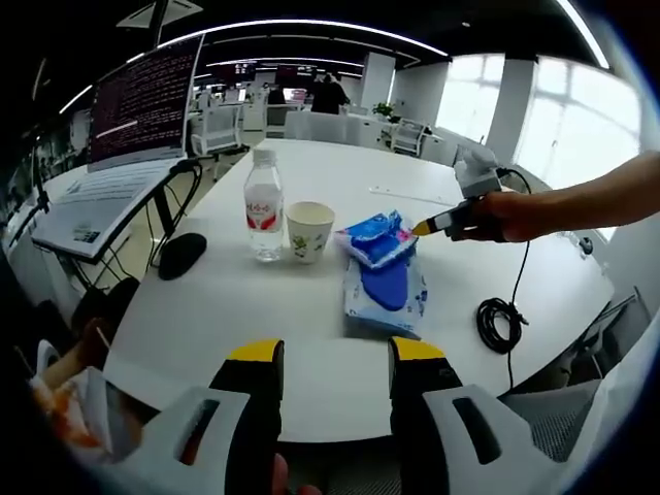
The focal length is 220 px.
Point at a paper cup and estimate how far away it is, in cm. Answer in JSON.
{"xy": [309, 230], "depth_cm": 29.8}
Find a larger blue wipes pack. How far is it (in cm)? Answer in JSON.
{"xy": [386, 289], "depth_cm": 31.1}
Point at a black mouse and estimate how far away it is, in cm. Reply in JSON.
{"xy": [183, 254], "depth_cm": 28.8}
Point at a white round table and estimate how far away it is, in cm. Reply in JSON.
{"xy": [227, 304], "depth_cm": 26.1}
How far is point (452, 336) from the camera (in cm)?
26.7
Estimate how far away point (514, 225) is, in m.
0.226
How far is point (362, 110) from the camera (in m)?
3.702
